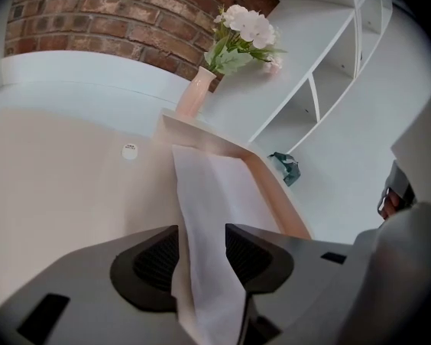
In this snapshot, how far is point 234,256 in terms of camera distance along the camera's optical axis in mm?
86

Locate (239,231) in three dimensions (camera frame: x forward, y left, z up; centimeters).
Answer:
(8.6, -2.0, -4.6)

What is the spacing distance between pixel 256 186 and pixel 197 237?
0.378 feet

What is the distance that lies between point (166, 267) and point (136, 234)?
31mm

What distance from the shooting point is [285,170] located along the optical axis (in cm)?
27.0

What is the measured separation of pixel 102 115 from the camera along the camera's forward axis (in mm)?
127

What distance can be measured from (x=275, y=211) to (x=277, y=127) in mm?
395

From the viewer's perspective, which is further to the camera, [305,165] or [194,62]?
[305,165]

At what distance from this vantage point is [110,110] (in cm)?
14.4

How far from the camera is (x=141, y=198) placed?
101 mm

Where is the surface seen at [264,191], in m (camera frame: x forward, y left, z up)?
(0.190, -0.084, -0.033)

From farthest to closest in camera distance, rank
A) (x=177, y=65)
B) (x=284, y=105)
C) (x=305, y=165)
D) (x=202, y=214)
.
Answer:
(x=305, y=165), (x=177, y=65), (x=284, y=105), (x=202, y=214)

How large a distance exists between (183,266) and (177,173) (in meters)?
0.11

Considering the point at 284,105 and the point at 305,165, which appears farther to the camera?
the point at 305,165

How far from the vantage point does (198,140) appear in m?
0.17

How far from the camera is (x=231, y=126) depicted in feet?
0.91

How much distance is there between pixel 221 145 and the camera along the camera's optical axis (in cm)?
18.5

